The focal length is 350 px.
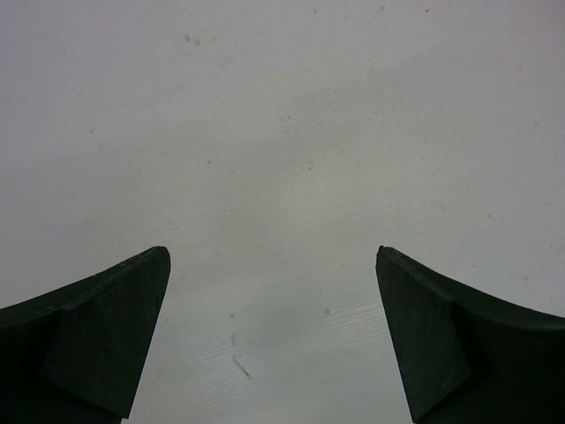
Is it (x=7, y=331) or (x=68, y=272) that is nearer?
(x=7, y=331)

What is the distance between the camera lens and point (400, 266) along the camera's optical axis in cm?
11.9

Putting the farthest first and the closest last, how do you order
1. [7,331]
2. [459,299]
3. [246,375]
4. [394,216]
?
[394,216]
[246,375]
[459,299]
[7,331]

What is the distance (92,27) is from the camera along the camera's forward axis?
0.355m

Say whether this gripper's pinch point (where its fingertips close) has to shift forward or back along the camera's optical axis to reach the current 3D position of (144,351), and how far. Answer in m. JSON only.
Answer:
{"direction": "back", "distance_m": 0.024}

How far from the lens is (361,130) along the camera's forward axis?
0.357 m

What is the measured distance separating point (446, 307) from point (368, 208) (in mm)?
267

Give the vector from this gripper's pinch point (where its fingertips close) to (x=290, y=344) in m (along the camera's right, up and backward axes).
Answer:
(0.012, -0.105, -0.178)

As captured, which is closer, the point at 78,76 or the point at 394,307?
the point at 394,307

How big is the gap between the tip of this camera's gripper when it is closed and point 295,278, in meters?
0.191

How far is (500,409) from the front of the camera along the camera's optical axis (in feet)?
0.226

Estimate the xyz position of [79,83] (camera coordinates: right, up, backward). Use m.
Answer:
(-0.210, 0.136, -0.347)

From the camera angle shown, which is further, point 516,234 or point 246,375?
point 516,234

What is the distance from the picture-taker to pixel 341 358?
32.8 centimetres

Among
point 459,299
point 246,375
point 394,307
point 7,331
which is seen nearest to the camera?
point 7,331

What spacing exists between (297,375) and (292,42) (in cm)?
33.7

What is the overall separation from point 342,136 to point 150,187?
200 mm

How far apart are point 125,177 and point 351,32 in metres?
0.282

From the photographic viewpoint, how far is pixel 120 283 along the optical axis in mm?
107

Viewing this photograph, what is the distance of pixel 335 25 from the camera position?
0.370 m

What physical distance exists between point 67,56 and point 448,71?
1.318 feet

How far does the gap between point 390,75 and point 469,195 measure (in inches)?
5.95

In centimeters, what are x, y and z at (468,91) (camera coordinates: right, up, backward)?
(19.8, 13.5, -36.9)

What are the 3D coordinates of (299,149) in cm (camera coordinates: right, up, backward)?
(1.5, 6.8, -35.1)

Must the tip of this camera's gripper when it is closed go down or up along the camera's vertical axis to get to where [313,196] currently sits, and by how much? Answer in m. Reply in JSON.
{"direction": "up", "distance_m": 0.037}

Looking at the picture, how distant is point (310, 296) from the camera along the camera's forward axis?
13.13 inches

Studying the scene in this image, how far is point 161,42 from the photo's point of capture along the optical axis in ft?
1.172
